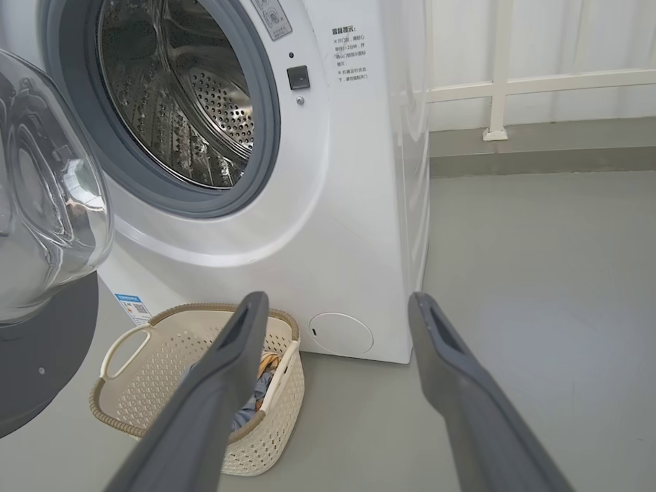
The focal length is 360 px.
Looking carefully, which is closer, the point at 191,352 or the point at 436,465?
the point at 436,465

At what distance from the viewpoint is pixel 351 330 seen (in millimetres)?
552

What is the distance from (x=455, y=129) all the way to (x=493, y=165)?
0.747 feet

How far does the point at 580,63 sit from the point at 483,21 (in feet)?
0.961

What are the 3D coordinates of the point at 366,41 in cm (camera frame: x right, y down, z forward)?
(3.4, -18.2, 31.5)

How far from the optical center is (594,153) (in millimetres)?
965

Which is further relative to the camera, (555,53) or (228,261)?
(555,53)

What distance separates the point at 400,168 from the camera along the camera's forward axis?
402 millimetres

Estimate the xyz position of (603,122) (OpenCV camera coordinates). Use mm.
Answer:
(866, -386, 1096)

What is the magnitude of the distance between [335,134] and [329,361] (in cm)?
40.7

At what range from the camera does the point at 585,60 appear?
0.966m

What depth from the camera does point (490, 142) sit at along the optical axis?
109.7 cm

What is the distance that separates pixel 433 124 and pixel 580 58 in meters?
0.434

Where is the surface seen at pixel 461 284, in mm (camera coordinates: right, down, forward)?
(271, 78, 724)

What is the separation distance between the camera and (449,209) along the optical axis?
3.172 feet

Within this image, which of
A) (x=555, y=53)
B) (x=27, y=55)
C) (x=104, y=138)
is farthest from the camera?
(x=555, y=53)

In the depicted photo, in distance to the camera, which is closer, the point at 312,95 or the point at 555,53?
the point at 312,95

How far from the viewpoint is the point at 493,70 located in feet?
3.354

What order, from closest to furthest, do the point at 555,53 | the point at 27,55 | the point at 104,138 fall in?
the point at 27,55 < the point at 104,138 < the point at 555,53

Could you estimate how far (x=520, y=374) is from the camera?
0.540m

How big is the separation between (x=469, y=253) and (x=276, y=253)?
48.9 cm

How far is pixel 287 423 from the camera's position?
0.499 m

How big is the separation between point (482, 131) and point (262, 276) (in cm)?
97.5
